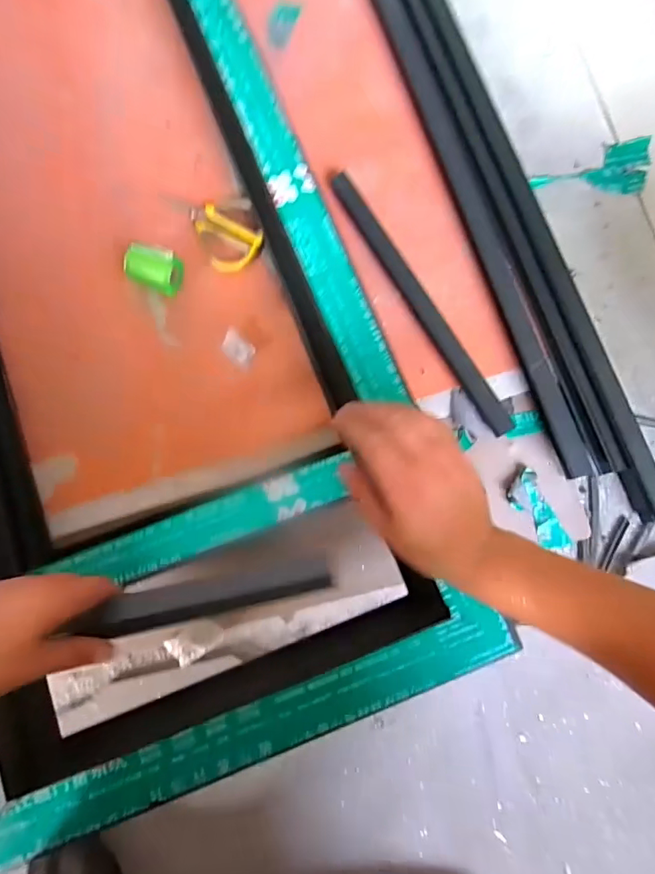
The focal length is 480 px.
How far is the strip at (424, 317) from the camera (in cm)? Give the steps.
Edges: (333, 172), (506, 433)
Real size ~ 38.5 cm
Apparent size = sqrt((506 - 333)**2 + (433 - 172)**2) = 313 px
Distance from the camera = focal length * real size / apparent size = 480 * 38.5 / 313 = 59.0 cm
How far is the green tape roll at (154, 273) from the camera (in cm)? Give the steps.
Edges: (123, 261), (184, 277)
Real size ~ 7.6 cm
Apparent size = sqrt((184 - 123)**2 + (277 - 261)**2) = 63 px
Distance from the camera = focal length * real size / apparent size = 480 * 7.6 / 63 = 57.9 cm
